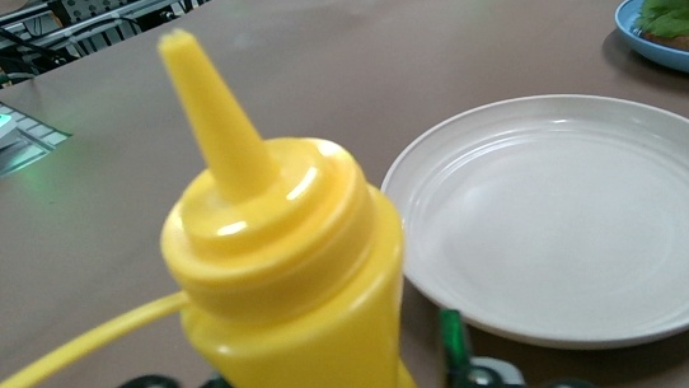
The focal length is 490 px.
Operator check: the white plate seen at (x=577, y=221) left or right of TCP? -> right
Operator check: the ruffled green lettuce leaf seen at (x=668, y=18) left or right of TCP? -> right
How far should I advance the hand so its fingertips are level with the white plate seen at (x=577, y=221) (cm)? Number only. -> 11.0
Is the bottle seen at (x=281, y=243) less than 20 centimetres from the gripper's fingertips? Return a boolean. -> true
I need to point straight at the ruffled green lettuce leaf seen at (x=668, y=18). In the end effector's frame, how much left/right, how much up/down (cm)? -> 23.4 right, 14.8 up
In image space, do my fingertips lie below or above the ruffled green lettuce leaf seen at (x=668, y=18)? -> below
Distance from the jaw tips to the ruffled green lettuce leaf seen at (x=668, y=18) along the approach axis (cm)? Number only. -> 27.0
